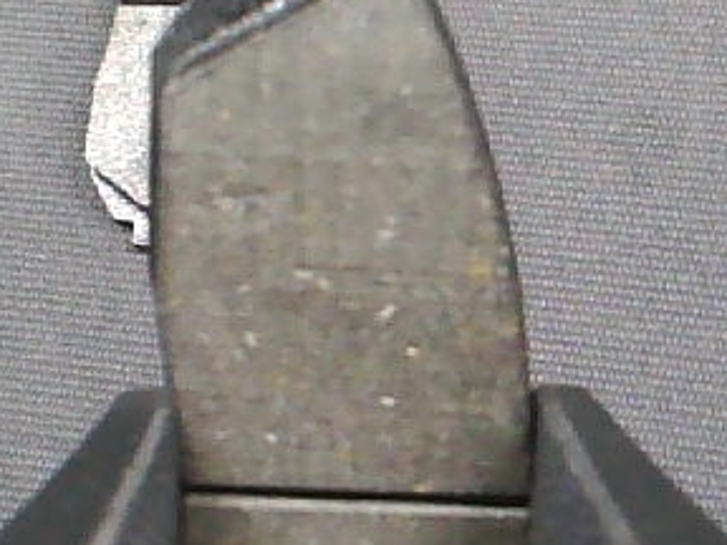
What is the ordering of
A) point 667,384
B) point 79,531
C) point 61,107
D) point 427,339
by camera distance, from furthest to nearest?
point 61,107 > point 667,384 > point 427,339 > point 79,531

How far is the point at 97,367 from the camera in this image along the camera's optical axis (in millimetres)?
302

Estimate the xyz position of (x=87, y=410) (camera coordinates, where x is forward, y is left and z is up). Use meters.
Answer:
(0.300, 0.065, -0.032)

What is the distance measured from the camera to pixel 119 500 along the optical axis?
0.098 meters

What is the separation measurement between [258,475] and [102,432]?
1.6 cm

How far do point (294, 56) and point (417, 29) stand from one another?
0.036 ft

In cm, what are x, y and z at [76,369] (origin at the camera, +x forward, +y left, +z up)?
(30.3, 6.8, -2.3)

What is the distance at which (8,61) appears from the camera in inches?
12.73

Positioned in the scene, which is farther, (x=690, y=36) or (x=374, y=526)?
(x=690, y=36)

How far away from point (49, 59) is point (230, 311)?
0.228m

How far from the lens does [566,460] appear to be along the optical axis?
0.352 ft

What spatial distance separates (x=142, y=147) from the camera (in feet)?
0.979

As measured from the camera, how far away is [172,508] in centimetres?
11.5

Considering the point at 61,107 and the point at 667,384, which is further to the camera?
the point at 61,107

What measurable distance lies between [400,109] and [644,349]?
19.2cm

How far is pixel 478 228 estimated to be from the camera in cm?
11.1

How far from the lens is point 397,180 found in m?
0.110

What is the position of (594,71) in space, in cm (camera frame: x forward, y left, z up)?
(30.4, -5.6, 4.9)

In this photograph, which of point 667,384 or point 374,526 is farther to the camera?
point 667,384

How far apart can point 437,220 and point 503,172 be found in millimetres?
193

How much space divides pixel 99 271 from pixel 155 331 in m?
0.021

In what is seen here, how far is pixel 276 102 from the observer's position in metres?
0.108

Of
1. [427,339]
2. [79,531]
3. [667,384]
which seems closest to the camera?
[79,531]
